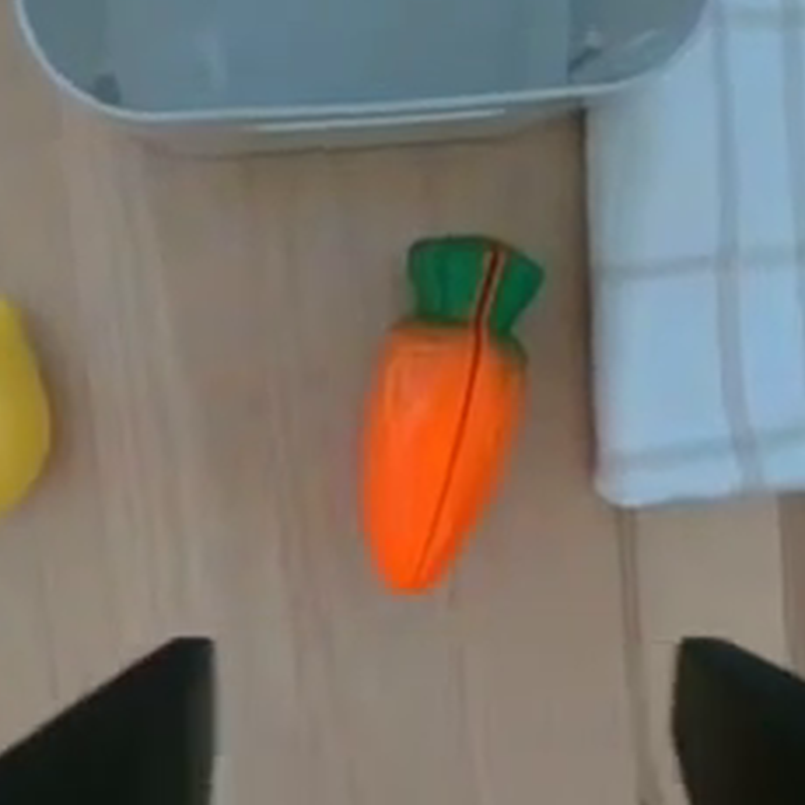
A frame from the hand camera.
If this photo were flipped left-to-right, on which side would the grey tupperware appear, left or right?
right
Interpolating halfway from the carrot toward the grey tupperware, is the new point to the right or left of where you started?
left
